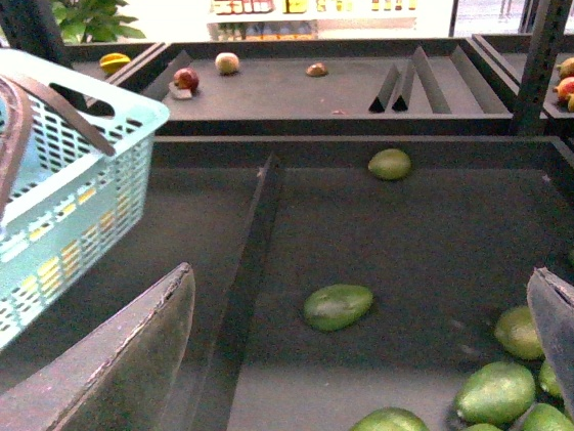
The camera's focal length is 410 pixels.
**Is the basket at (x=73, y=186) to the gripper's left or to its right?**
left

**what's the forward distance to the basket at (x=73, y=186) from the fingertips along the gripper's pointing direction
Report lengths in meters. Leave out the unit.**
0.284

